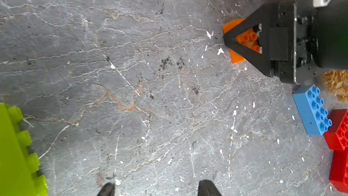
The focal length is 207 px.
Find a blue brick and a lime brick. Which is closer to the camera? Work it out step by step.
Blue brick: pixel (310, 111), depth ≈ 30.0 cm
Lime brick: pixel (4, 162), depth ≈ 12.1 cm
Comparison: 12.1 < 30.0
Answer: lime brick
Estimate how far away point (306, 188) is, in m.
0.294
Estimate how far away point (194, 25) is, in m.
0.248
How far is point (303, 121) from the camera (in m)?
0.314
